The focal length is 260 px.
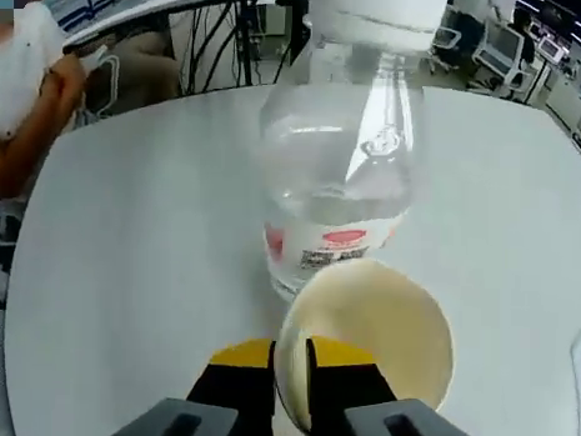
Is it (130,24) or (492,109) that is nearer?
(130,24)

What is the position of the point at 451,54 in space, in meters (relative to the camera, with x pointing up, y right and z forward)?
(1.704, 1.684, 1.968)

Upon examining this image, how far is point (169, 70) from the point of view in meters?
1.098

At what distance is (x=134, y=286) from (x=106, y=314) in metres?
0.033

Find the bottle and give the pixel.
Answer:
(345, 141)

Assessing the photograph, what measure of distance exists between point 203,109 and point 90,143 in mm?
155

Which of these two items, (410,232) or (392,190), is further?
(410,232)

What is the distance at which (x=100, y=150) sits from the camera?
0.245 meters

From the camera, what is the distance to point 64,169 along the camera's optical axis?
0.228 m

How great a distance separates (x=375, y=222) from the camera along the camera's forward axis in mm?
80

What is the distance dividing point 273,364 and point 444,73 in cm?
315.8

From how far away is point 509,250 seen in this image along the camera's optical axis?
0.652 feet

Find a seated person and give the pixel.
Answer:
[4, 104]

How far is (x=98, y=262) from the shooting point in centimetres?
17.2

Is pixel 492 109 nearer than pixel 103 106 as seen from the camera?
Yes

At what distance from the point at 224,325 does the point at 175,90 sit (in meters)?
1.438

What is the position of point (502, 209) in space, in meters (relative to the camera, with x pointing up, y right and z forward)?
(0.011, 0.241, 0.228)

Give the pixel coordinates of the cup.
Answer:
(372, 331)

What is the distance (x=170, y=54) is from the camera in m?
1.269

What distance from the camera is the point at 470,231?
20.8cm
